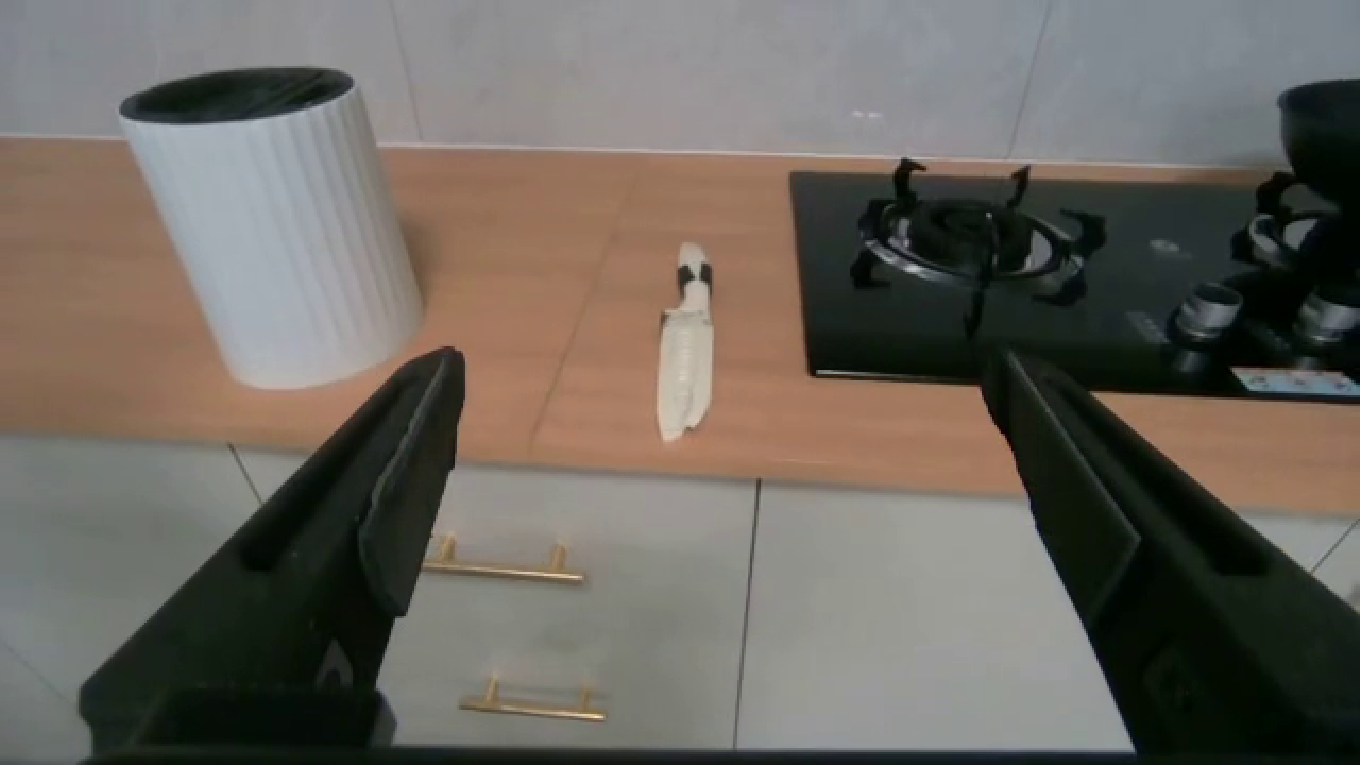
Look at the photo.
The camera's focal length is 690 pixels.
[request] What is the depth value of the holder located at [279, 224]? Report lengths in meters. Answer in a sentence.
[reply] The holder located at [279, 224] sits 0.445 meters from the camera.
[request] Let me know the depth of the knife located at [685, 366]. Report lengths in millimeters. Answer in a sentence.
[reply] The distance between the lens and the knife located at [685, 366] is 524 millimeters.
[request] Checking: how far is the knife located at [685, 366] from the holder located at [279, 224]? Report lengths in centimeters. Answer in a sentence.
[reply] The vector from the knife located at [685, 366] to the holder located at [279, 224] has a length of 28.9 centimeters.
